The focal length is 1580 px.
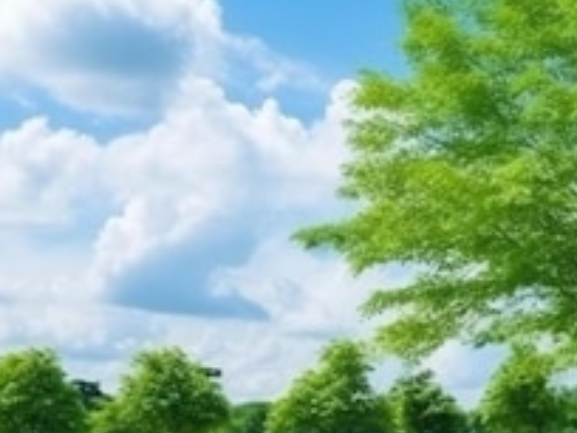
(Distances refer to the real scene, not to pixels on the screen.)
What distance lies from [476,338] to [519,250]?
272cm

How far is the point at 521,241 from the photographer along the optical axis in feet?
74.3

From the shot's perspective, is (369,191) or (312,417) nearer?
(369,191)

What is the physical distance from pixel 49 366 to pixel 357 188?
168 feet

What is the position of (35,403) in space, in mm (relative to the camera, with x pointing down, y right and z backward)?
(8574, -11596, -73672)

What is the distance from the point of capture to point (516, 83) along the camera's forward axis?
76.3ft

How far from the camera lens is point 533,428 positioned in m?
69.7

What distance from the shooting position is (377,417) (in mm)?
68377

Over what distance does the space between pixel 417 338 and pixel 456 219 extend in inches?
115

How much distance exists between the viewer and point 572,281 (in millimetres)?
23561

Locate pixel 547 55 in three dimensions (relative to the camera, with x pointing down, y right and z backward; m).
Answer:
(-2.47, 3.97, -24.09)

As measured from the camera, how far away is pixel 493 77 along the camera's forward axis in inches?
958

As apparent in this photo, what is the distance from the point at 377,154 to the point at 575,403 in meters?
49.4

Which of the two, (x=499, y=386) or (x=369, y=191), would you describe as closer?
(x=369, y=191)

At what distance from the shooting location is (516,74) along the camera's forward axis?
2423 centimetres

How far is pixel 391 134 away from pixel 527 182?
374 centimetres

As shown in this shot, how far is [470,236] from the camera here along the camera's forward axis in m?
22.7

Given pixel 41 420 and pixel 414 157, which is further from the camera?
pixel 41 420

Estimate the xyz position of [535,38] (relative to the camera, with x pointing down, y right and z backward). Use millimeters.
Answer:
(-2707, 3758, -23884)

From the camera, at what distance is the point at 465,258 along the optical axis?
78.4 feet

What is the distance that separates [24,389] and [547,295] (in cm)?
5267
